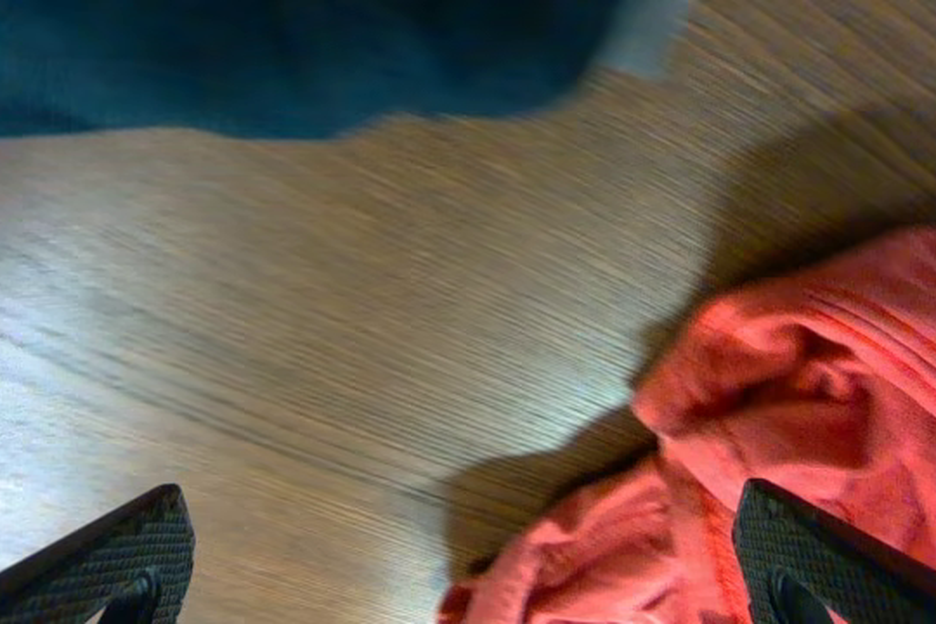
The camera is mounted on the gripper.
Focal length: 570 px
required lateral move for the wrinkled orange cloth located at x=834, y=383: Right.
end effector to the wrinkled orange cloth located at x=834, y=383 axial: 2 inches.
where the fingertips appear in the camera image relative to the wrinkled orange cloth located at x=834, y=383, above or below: Below.
